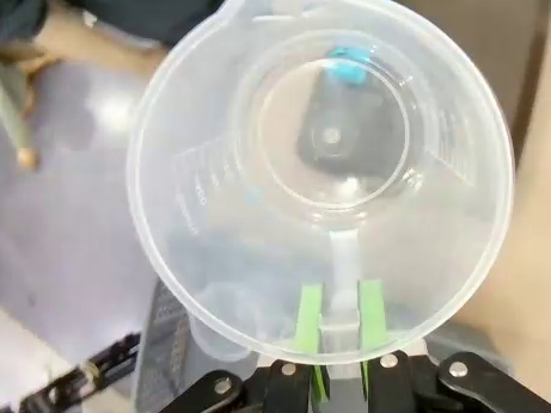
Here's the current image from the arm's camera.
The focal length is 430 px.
Question: Tell me the distance from the viewpoint to the spot at pixel (17, 267). Use a full sentence.
Answer: Relative to the camera, the spot at pixel (17, 267) sits at a depth of 2.17 metres.

Question: Straight-line distance, the spot at pixel (35, 87) to the spot at pixel (23, 171)? Use a full sentence.
Answer: The Euclidean distance from the spot at pixel (35, 87) to the spot at pixel (23, 171) measures 0.46 metres.

Question: From where the camera sits, does the spot at pixel (526, 320) lie nearer than the spot at pixel (23, 171)?
Answer: yep

Question: How far into the scene is the spot at pixel (538, 345), counting from the camera? Use a full sentence.
Answer: Judging by eye, the spot at pixel (538, 345) is 0.50 metres from the camera.

